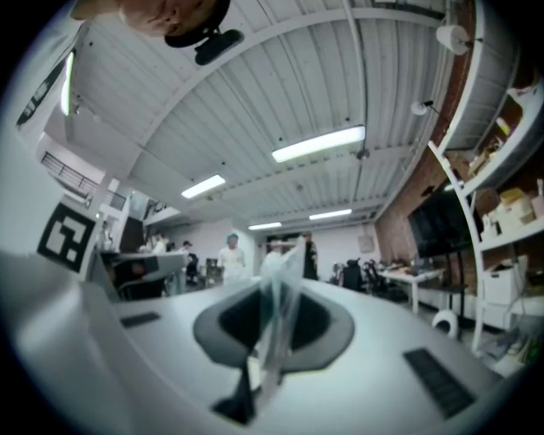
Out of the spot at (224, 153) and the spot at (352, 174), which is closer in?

The spot at (224, 153)

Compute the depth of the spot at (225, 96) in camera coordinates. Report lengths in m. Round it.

About 1.2 meters

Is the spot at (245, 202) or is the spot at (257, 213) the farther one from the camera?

The spot at (257, 213)

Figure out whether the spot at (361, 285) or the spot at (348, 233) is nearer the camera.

The spot at (361, 285)

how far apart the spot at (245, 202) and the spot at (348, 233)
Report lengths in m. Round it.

About 4.1 meters

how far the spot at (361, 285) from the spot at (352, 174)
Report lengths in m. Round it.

About 3.8 meters

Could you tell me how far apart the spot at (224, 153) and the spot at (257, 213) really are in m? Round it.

About 2.7 meters

